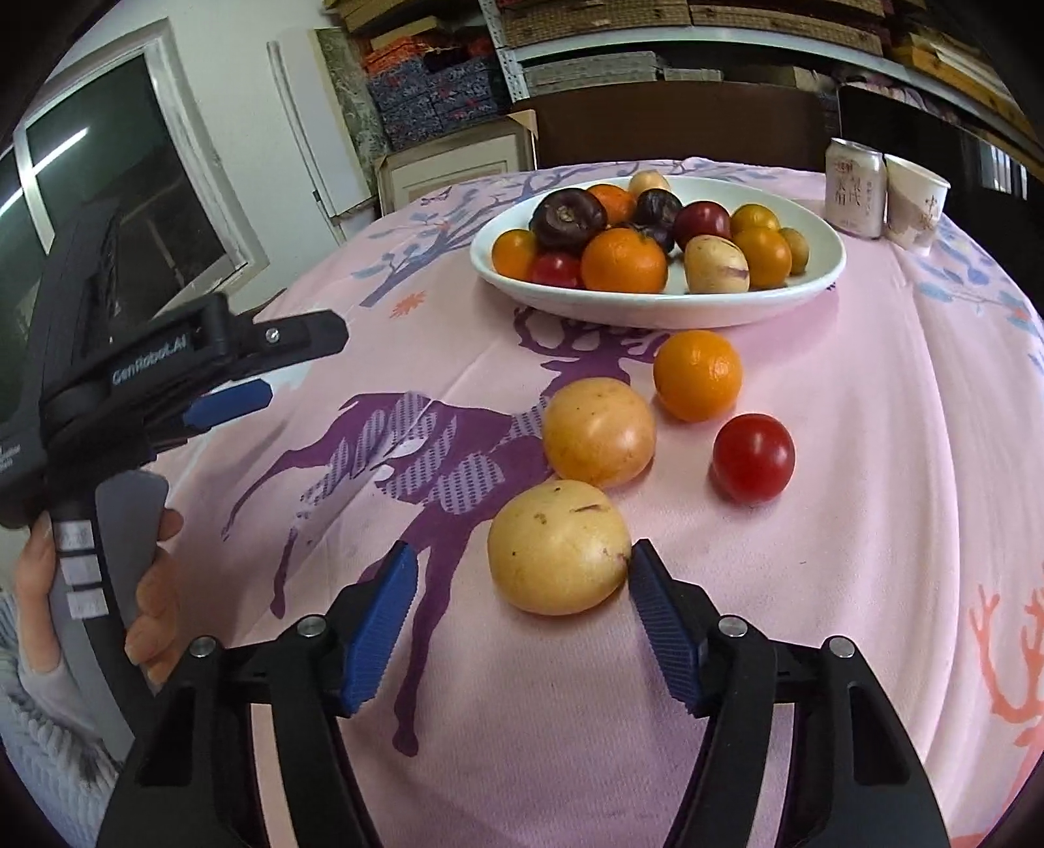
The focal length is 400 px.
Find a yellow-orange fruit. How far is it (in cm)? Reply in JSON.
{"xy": [599, 432], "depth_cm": 12.9}
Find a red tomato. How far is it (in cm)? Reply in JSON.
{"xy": [754, 457], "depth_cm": 11.3}
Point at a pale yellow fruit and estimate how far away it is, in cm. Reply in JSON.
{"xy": [558, 548], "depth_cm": 10.3}
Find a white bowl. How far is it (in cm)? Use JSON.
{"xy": [653, 307], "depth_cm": 15.7}
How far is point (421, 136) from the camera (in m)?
1.139
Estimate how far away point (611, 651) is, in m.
0.107
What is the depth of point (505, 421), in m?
0.182
